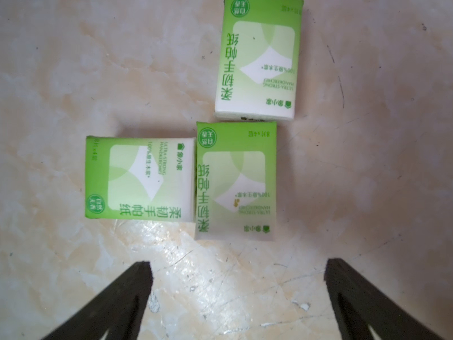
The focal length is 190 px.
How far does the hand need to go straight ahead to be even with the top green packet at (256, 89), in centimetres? 7.0 centimetres in the pointing direction.
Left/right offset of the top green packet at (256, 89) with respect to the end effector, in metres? Best guess: 0.013 metres to the right.
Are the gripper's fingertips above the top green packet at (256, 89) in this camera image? No.
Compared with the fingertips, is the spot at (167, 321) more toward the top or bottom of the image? The spot at (167, 321) is closer to the bottom edge than the fingertips.
